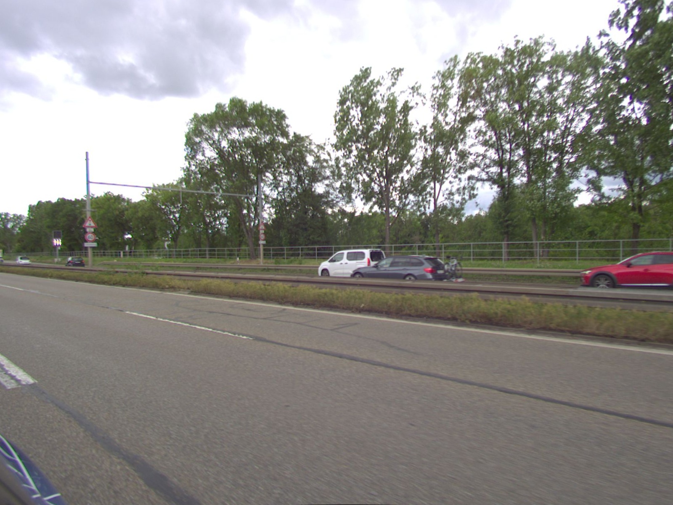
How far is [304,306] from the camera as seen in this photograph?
38.7ft

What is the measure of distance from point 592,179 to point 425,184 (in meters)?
12.1

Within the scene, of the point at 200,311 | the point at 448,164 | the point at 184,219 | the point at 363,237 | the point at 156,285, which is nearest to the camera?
the point at 200,311

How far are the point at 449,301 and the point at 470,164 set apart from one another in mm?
22967

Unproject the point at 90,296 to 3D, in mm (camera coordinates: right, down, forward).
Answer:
(-9043, 1555, 15750)

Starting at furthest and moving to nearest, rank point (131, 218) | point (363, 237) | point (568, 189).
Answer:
point (131, 218) > point (363, 237) > point (568, 189)

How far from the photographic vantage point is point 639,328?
6848 mm

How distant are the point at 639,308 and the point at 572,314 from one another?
1027 millimetres

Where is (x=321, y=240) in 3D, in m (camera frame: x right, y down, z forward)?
(-1.46, -1.21, 43.49)

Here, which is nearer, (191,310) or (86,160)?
(191,310)

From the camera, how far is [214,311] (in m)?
11.1

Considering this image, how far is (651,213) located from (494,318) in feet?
73.9

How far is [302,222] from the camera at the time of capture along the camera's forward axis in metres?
43.2

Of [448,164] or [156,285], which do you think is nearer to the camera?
[156,285]

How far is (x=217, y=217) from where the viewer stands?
54.9 m

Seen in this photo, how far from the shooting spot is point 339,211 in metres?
43.1

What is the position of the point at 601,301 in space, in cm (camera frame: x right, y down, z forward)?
(493, 88, 763)

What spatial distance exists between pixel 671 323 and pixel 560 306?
1.65 meters

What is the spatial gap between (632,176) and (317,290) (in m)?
21.5

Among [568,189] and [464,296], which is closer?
[464,296]

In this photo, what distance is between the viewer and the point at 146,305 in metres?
12.6

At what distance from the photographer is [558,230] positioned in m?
27.0

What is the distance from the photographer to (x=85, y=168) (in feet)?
92.6
